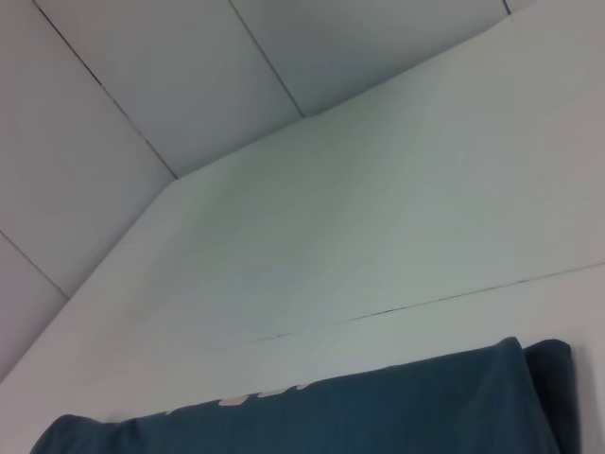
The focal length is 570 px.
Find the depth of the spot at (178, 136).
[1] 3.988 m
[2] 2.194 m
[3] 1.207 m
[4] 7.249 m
[3]
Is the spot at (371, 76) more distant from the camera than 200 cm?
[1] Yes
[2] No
[2]
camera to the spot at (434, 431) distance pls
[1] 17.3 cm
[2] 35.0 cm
[2]
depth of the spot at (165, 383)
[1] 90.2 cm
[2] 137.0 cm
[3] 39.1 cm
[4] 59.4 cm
[4]
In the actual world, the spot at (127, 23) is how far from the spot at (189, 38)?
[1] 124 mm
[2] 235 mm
[1]
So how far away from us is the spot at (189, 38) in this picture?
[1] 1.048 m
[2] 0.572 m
[1]
